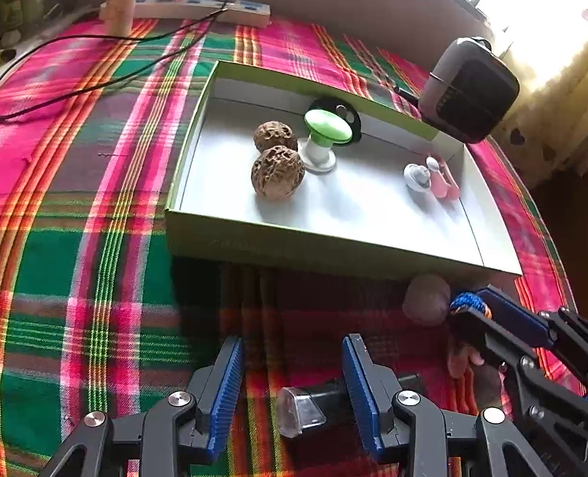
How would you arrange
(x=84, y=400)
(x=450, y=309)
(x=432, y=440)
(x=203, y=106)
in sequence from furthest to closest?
1. (x=203, y=106)
2. (x=450, y=309)
3. (x=84, y=400)
4. (x=432, y=440)

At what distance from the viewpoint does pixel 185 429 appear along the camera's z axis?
0.064m

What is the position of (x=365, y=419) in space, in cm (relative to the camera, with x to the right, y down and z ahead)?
(2.1, 5.2, 7.2)

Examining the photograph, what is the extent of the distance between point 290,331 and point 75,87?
25.9 centimetres

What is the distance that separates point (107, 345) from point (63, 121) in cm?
17.1

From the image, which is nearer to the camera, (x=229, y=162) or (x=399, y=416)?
(x=399, y=416)

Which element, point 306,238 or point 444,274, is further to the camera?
point 444,274

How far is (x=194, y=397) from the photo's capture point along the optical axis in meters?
0.074

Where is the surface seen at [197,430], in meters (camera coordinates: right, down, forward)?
(-0.027, 0.052, 0.065)

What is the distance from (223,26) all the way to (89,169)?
0.967 ft

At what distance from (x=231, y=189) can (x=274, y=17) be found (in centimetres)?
42.2

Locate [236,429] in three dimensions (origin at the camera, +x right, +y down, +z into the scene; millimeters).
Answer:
(-24, 80, 103)

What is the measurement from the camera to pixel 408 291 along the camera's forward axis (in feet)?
0.516

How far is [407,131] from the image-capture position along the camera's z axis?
0.242m

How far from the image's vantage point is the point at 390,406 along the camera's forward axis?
69 mm

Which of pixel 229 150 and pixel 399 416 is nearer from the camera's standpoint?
pixel 399 416

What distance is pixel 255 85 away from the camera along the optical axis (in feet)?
0.662

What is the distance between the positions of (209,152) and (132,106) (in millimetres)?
82

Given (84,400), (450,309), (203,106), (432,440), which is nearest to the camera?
(432,440)

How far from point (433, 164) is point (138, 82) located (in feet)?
0.817

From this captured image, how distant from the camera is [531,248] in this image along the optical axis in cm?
28.0

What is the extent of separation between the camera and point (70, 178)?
0.445 ft

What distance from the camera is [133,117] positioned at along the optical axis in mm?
175
